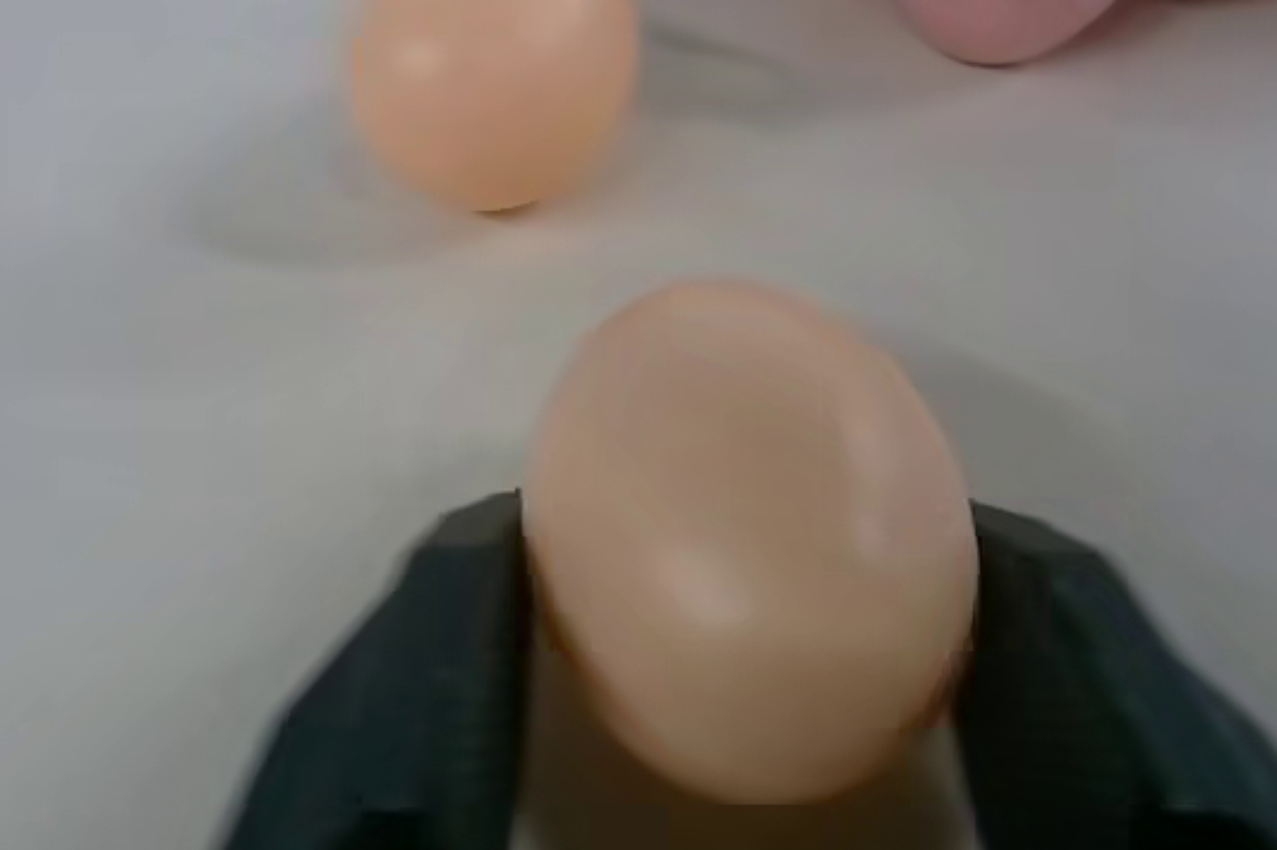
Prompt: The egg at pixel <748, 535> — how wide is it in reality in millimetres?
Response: 40 millimetres.

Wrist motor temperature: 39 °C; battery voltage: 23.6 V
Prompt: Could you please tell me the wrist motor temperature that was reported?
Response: The reported wrist motor temperature is 39 °C.

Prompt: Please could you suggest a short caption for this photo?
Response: Gripper around an egg-like object

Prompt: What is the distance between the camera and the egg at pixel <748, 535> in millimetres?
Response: 78 millimetres.

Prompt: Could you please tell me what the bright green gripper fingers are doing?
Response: The gripper fingers are actually dark, nearly black, and they are on either side of a rounded, peach-coloured object.

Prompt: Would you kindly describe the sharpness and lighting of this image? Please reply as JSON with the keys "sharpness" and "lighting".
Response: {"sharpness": "soft and somewhat blurry", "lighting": "soft, with faint shadows"}

